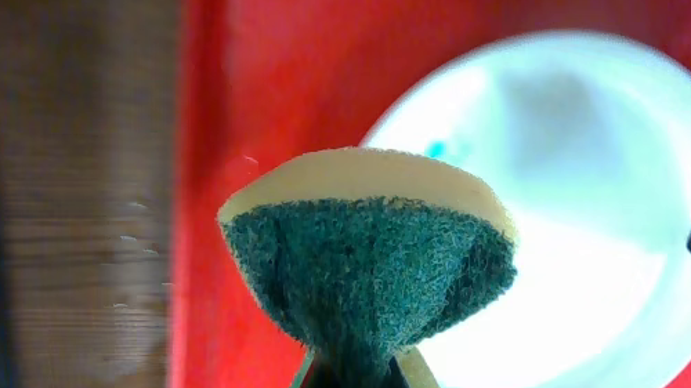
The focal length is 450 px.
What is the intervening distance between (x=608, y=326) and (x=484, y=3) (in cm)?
17.6

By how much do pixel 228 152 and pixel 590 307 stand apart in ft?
0.64

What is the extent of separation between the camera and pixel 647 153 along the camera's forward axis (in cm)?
20.5

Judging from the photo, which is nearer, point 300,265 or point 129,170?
point 300,265

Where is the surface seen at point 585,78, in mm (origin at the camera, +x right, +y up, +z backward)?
(105, 51, -194)

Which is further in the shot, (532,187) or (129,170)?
(532,187)

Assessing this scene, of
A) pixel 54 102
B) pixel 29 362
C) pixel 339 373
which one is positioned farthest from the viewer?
pixel 29 362

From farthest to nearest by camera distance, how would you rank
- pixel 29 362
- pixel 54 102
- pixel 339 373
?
pixel 29 362
pixel 54 102
pixel 339 373

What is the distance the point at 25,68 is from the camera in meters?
0.17

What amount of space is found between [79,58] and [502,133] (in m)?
0.17

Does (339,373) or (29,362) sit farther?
(29,362)

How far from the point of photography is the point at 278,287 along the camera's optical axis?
3.15 inches

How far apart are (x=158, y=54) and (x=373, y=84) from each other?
0.09 metres

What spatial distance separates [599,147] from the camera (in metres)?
0.20

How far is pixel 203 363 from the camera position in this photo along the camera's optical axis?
205mm

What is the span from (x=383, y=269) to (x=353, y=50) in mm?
131

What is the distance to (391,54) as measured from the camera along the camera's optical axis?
0.19m

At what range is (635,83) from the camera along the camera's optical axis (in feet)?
0.64

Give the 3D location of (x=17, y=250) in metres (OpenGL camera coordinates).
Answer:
(-0.134, -0.023, -0.184)

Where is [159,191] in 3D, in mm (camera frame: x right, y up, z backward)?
(-77, 1, -188)

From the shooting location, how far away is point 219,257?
0.20 metres

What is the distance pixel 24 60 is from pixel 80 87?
0.068 ft

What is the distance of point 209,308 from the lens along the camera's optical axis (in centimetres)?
20.0
